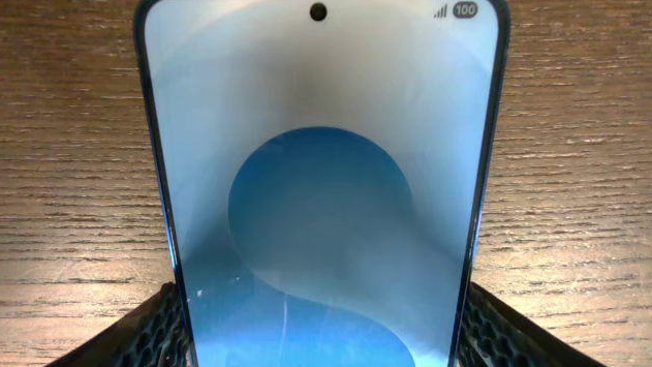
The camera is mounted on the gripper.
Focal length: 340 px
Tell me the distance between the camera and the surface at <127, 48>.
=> 77 millimetres.
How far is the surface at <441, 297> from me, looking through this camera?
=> 85 millimetres.
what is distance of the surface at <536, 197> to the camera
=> 89 millimetres.
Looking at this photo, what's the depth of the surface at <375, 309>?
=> 85 millimetres.
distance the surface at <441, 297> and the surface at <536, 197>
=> 37 millimetres.
